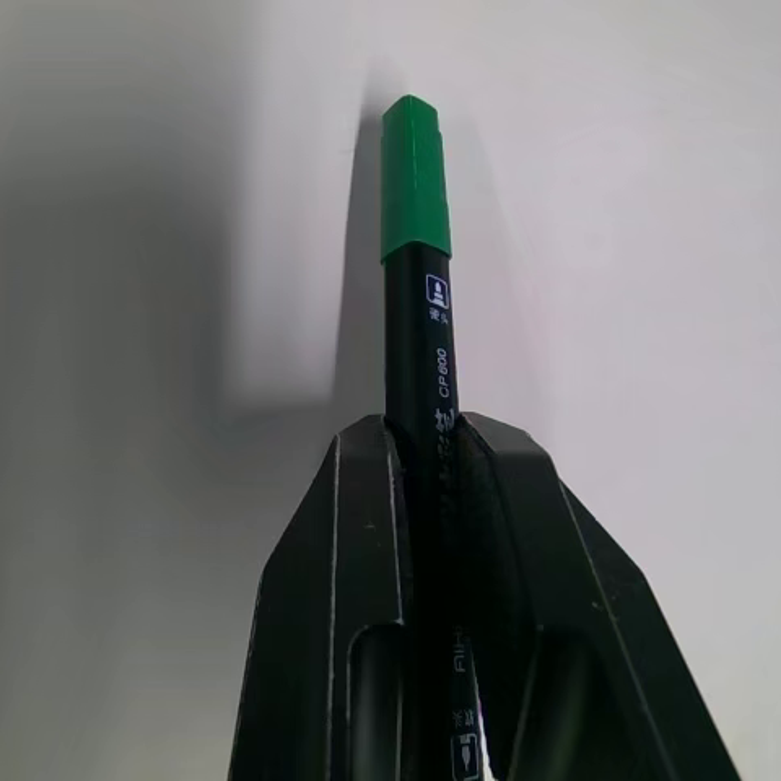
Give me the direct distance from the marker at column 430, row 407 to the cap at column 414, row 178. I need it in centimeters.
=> The distance is about 4.1 centimeters.
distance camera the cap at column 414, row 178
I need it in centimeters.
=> Roughly 10.7 centimeters from the viewpoint.
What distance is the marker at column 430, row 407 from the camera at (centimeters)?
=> The depth is 9.1 centimeters.
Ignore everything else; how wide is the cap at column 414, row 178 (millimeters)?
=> That'd be about 11 millimeters.
